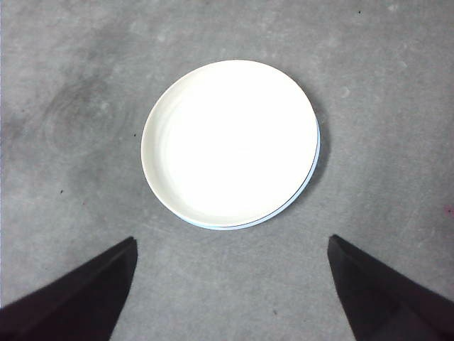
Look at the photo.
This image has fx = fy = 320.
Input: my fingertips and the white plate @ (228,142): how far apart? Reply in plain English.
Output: Close to 27.4 centimetres.
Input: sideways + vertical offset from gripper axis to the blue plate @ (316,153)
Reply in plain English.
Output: It's 8.7 centimetres right and 3.3 centimetres down.
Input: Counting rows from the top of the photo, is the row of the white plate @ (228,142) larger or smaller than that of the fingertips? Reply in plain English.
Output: The row number is smaller for the white plate @ (228,142).
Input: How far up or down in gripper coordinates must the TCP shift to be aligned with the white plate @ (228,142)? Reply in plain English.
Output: Move the gripper 3.8 centimetres down.
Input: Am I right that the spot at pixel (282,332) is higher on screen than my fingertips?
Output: No.
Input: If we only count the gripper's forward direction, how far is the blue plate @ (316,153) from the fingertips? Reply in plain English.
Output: About 21.5 centimetres along the axis.
